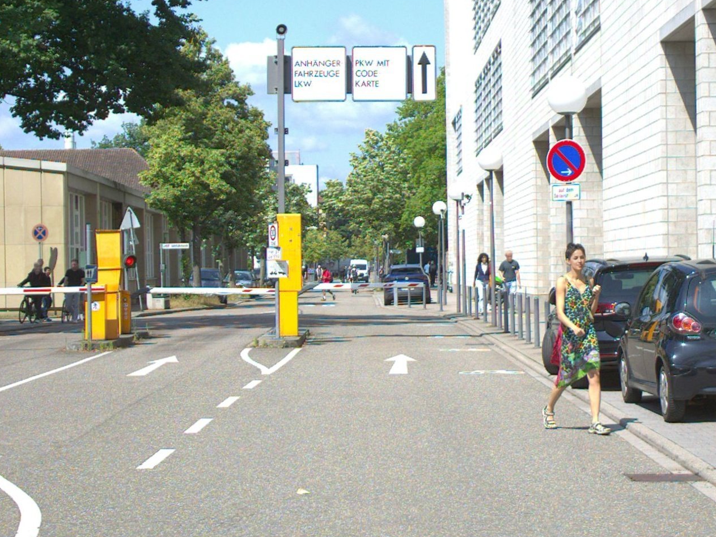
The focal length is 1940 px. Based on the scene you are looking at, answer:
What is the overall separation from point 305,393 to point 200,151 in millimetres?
52403

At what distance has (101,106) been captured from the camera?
2033 inches

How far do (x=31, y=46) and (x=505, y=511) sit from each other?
102 feet

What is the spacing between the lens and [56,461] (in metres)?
14.8

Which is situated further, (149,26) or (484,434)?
(149,26)

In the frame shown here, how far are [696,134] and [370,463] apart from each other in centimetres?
1696

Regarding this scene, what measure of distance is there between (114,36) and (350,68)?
1379cm

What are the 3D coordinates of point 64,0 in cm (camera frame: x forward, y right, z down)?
(5125, -775, -701)

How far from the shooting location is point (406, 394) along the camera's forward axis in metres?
22.1

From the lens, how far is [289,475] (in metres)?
14.0

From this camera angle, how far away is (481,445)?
16229 mm

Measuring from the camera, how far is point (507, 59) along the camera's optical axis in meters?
72.8

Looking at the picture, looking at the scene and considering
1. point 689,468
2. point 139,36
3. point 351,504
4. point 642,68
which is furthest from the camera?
point 139,36

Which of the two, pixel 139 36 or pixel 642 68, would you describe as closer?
pixel 642 68

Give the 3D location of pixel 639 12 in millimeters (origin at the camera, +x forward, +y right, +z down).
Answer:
(34934, 5050, -4567)

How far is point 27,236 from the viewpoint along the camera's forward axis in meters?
64.3

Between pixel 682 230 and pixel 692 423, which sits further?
pixel 682 230

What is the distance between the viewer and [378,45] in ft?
120

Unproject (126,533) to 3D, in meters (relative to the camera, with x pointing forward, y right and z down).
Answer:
(10.96, -1.31, 1.49)

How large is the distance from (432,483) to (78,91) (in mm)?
39466

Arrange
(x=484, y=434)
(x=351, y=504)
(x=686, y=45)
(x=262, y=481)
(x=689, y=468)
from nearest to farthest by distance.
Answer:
(x=351, y=504)
(x=262, y=481)
(x=689, y=468)
(x=484, y=434)
(x=686, y=45)

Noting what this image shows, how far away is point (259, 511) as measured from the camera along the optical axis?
11883 millimetres

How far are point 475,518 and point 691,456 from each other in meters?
3.82
